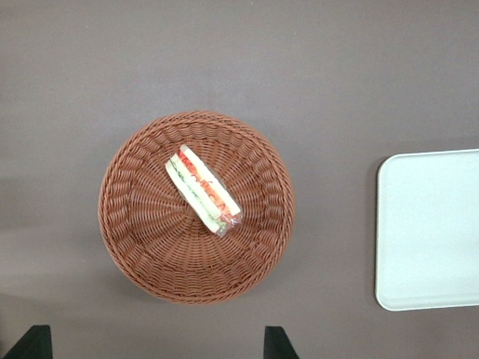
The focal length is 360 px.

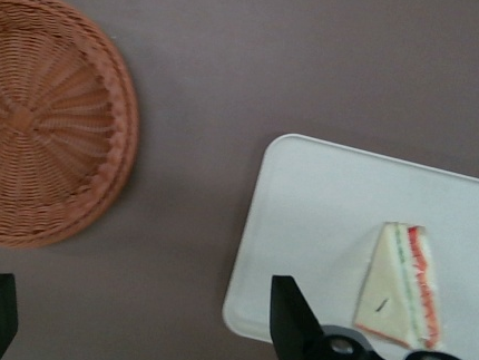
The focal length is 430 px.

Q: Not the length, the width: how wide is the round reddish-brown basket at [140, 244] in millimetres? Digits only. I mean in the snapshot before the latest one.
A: 292
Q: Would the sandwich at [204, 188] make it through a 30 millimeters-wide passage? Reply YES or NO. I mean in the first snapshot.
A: NO
